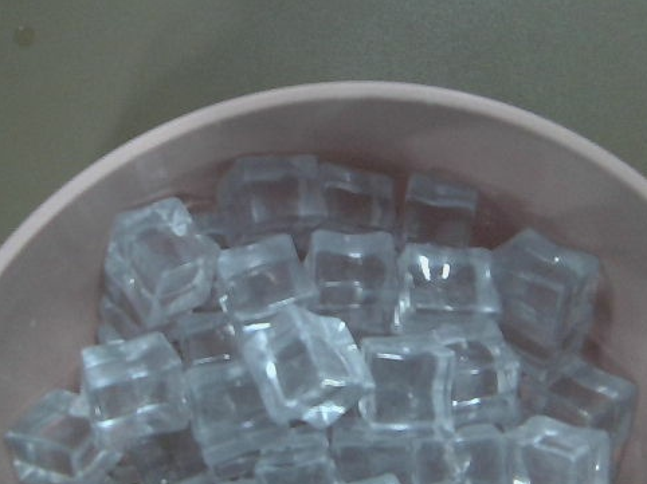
Do you know how wide the cube @ (305, 361) is in millimetres? Leave out the unit.

28

